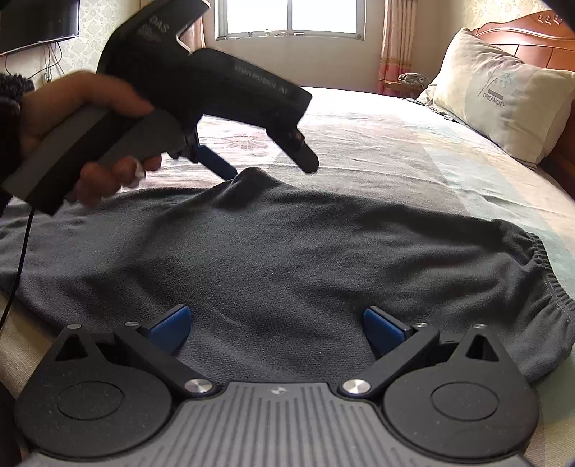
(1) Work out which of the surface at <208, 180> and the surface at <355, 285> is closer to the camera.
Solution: The surface at <355, 285>
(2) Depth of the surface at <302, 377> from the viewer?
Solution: Approx. 11.9 cm
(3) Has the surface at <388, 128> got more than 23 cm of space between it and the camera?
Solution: Yes
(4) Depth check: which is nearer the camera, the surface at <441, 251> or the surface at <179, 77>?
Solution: The surface at <179, 77>
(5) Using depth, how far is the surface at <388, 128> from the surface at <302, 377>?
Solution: Approx. 55.1 cm
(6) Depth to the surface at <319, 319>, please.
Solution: Approx. 14.5 cm
